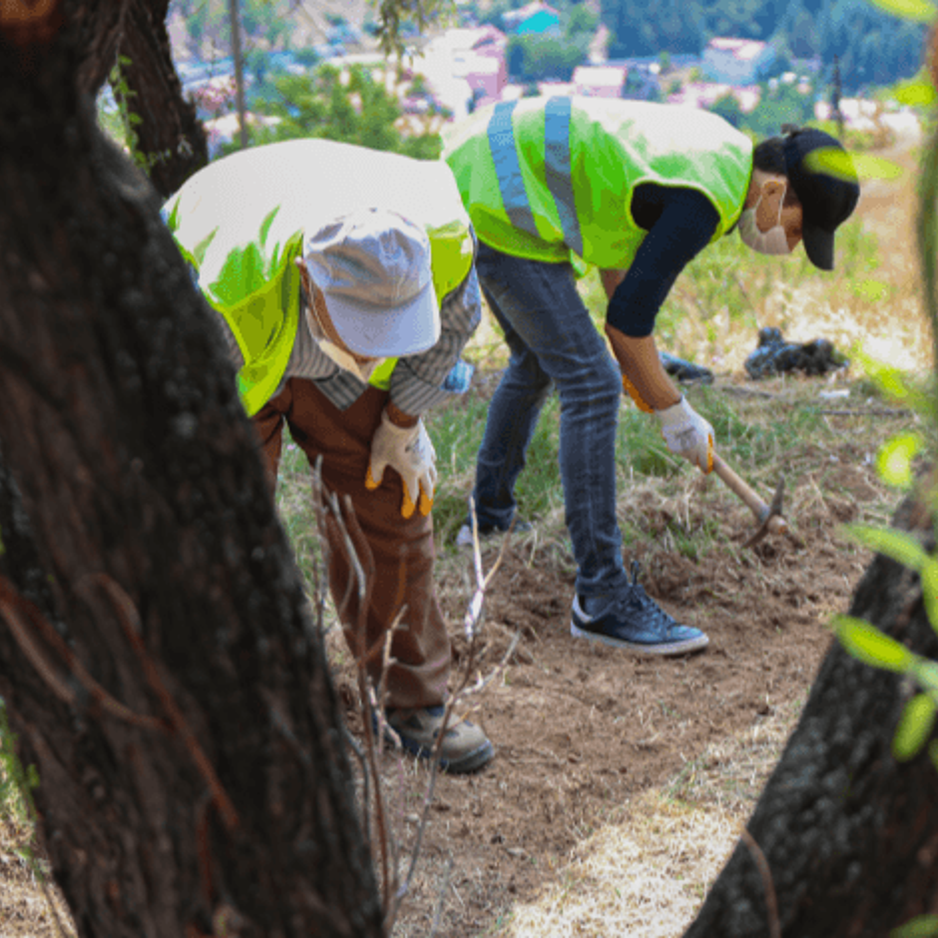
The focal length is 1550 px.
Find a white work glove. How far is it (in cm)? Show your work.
Position in the image: (404, 462)
Opposite edges: (382, 416), (426, 513)
Size in the image = √((426 - 382)² + (513 - 416)²) = 107 px
Actual size ≈ 21.0 cm
Depth = focal length · actual size / size in the image = 1550 · 21.0 / 107 = 304.2 cm
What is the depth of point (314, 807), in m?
1.61
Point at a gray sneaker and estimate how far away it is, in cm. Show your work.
Position in the image: (637, 625)
Opposite edges: (573, 613), (705, 639)
Size in the image = √((705 - 573)² + (639 - 613)²) = 135 px
Actual size ≈ 32.3 cm
Depth = focal length · actual size / size in the image = 1550 · 32.3 / 135 = 370.9 cm
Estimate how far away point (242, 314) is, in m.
2.75
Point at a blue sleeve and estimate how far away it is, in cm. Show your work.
Position in the image: (661, 260)
Opposite edges: (621, 332), (701, 194)
Size in the image = √((701 - 621)² + (332 - 194)²) = 160 px
Actual size ≈ 34.1 cm
Depth = focal length · actual size / size in the image = 1550 · 34.1 / 160 = 330.3 cm
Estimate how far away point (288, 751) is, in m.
1.59
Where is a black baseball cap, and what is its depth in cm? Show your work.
Position in the image: (821, 190)
Opposite edges: (813, 128), (829, 268)
Size in the image = √((829 - 813)² + (268 - 128)²) = 141 px
Actual size ≈ 31.6 cm
Depth = focal length · actual size / size in the image = 1550 · 31.6 / 141 = 347.4 cm
